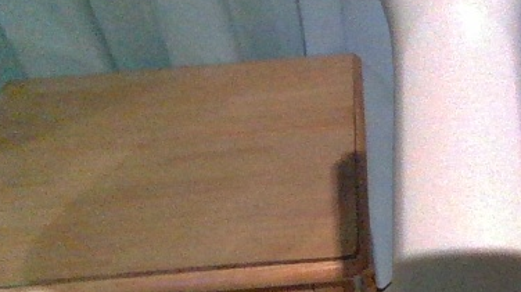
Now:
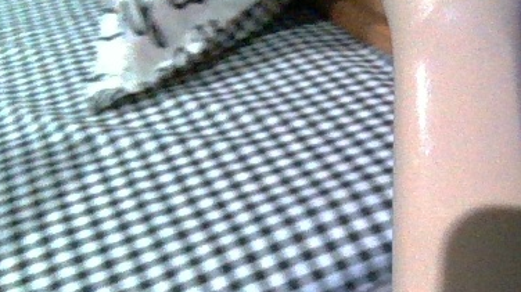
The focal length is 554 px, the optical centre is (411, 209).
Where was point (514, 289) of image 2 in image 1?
moved
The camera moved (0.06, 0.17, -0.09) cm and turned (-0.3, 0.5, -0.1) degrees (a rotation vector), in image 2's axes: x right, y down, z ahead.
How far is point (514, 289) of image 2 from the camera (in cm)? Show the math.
Match in image 1: it moved, so can't triangulate
Depth ≈ 7.5 cm
